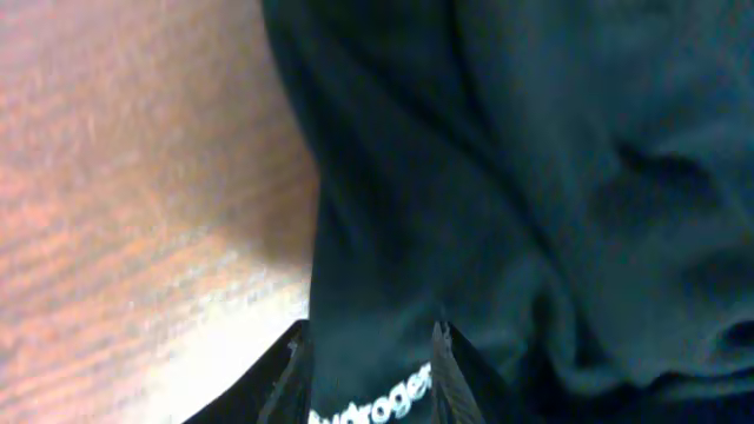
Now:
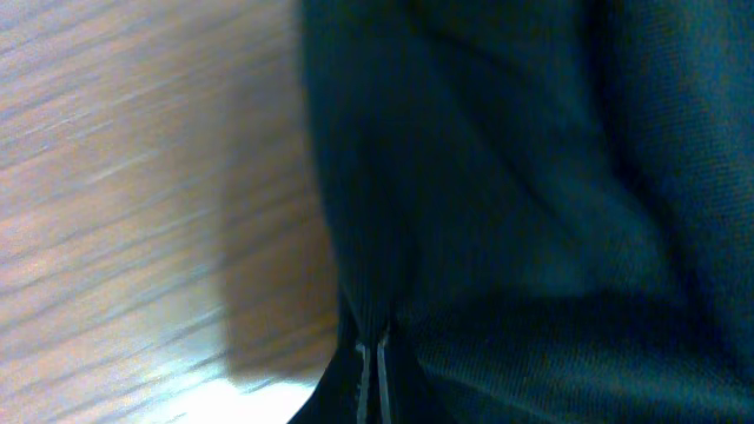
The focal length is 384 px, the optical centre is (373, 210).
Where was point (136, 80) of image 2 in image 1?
[130, 99]
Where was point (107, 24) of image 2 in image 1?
[107, 58]
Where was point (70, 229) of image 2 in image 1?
[81, 213]
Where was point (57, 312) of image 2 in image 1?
[73, 278]
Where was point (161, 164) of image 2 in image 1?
[151, 161]
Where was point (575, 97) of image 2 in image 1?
[460, 102]
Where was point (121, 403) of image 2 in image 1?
[125, 347]
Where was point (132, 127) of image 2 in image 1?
[128, 134]
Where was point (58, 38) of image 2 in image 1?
[70, 69]
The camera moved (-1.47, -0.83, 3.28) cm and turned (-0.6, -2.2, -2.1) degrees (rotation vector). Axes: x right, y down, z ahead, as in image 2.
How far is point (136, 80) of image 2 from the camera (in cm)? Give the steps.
In image 1: (130, 99)
Lens distortion: small
Without the rotation = (130, 99) rotated by (0.6, 2.2, 2.1) degrees = (154, 89)
Parallax in x = 154 - 136 = 18 px
Pixels from centre = 154 - 373 = -219 px
Depth = (focal length * move right - pixels from centre * move ahead) / parallax = (384 * (-1.47) - (-219) * 3.28) / 18 = (-564.48 - (-718.32)) / 18 = 153.84 / 18 = 8.5 cm
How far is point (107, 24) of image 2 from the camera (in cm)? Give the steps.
In image 1: (107, 58)
Lens distortion: small
Without the rotation = (107, 58) rotated by (0.6, 2.2, 2.1) degrees = (133, 48)
Parallax in x = 133 - 107 = 26 px
Pixels from centre = 133 - 373 = -240 px
Depth = (focal length * move right - pixels from centre * move ahead) / parallax = (384 * (-1.47) - (-240) * 3.28) / 26 = (-564.48 - (-787.2)) / 26 = 222.72 / 26 = 8.6 cm
